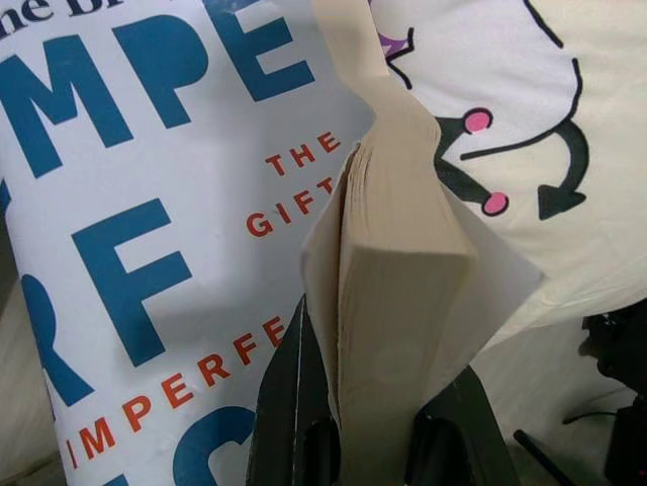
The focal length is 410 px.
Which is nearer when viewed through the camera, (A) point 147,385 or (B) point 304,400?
(B) point 304,400

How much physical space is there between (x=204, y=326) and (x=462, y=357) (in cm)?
7.4

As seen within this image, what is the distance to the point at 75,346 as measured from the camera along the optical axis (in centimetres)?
11.2

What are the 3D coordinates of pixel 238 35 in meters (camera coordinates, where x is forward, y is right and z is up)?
(0.140, -0.029, 0.070)

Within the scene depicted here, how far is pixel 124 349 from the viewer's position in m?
0.11

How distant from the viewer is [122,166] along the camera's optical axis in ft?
0.41

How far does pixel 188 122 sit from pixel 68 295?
0.207ft

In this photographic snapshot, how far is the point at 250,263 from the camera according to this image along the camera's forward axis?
120 mm

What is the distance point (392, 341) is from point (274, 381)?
0.02 metres

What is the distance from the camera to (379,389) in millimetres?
65

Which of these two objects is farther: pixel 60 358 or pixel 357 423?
pixel 60 358

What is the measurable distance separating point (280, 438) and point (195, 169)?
90mm

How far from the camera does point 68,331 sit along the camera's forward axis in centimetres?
11.3

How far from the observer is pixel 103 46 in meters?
0.13

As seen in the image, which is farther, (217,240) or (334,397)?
(217,240)

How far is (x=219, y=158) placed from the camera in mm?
129

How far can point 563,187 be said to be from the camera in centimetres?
21.2

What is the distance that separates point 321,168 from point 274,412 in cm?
8.5

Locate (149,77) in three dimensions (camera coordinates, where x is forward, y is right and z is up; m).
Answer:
(0.133, -0.057, 0.053)

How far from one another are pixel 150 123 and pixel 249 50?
0.04 metres

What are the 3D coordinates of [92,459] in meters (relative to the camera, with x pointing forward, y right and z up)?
(0.106, -0.060, -0.058)
